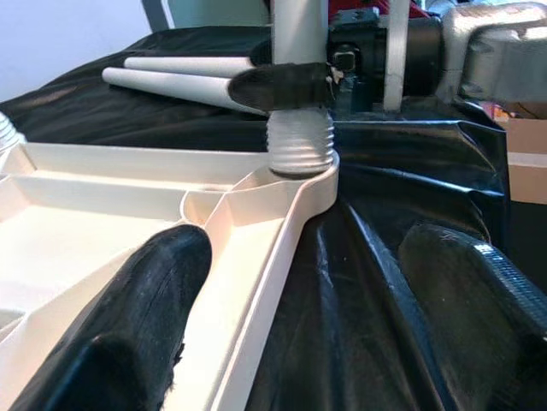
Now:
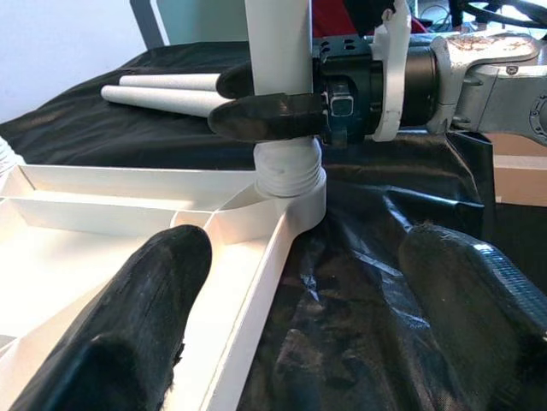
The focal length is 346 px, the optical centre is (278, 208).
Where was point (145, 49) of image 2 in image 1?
[150, 32]
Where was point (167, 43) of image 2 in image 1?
[172, 27]
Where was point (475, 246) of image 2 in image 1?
on the gripper
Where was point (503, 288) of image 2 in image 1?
on the gripper
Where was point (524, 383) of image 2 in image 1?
on the gripper
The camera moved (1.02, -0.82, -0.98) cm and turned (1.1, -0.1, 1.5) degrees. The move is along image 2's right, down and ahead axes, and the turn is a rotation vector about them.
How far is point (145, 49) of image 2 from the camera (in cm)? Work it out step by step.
Same point in image 1: (150, 32)
Lens distortion: small
Corrected for the turn = (150, 32) rotated by (-1.1, 0.1, -1.5) degrees = (147, 44)
Parallax in y = 44 - 49 = -5 px, too small to triangulate
Depth ~ 89.4 cm
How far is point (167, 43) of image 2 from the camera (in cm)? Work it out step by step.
Same point in image 1: (172, 27)
Lens distortion: small
Corrected for the turn = (172, 27) rotated by (-1.1, 0.1, -1.5) degrees = (169, 38)
Parallax in y = 38 - 43 = -5 px, too small to triangulate
Depth ~ 95.8 cm
